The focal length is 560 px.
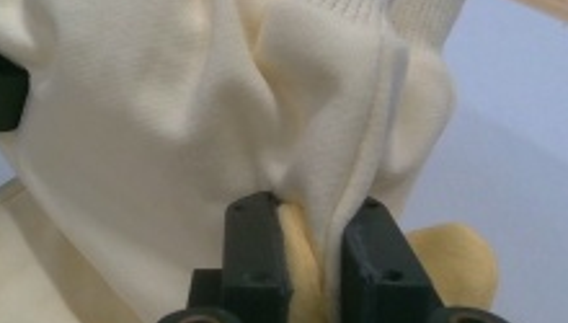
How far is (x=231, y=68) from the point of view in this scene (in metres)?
0.10

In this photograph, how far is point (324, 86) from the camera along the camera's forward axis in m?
0.10

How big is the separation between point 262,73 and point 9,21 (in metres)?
0.05

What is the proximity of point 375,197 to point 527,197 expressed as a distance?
0.14 meters

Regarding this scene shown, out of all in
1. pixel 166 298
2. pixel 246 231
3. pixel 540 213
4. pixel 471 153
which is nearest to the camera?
pixel 246 231

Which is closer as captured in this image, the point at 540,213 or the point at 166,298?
the point at 166,298

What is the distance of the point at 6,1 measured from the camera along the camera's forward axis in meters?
0.11

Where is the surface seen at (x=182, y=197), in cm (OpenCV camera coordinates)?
(-2.1, 0.8, 11.5)

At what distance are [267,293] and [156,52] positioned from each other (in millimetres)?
50

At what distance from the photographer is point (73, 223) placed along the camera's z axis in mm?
139

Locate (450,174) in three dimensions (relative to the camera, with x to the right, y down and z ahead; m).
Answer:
(0.068, 0.006, 0.236)

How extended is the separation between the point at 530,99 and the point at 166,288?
0.20 metres

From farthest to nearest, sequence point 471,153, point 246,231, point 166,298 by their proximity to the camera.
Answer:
1. point 471,153
2. point 166,298
3. point 246,231

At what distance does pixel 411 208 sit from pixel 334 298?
0.454 feet

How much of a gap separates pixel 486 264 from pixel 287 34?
0.06m

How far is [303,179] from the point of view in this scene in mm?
100

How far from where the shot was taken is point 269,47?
98 millimetres

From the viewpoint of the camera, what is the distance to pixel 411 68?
0.360 feet

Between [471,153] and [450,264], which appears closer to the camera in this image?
[450,264]

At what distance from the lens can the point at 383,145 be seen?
0.10 metres

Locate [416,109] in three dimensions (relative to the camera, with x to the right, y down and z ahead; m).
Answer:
(0.025, -0.010, 0.112)

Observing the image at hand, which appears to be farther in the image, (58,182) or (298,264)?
(58,182)

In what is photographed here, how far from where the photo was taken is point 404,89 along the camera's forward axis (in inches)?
4.24
